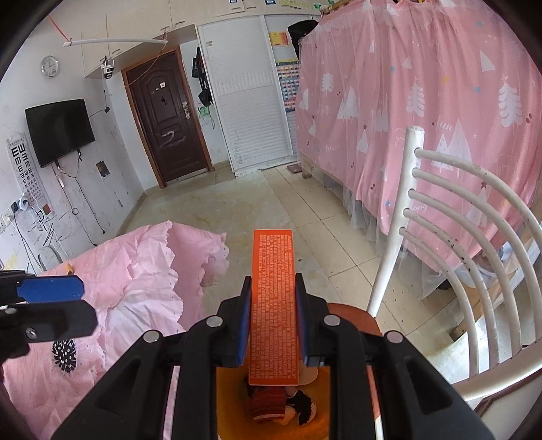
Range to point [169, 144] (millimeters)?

approx. 2567 mm

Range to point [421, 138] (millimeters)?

approx. 228 mm

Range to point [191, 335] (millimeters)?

approx. 69 mm

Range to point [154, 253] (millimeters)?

approx. 253 mm

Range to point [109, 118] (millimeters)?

approx. 1840 mm

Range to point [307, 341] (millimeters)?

approx. 72 mm

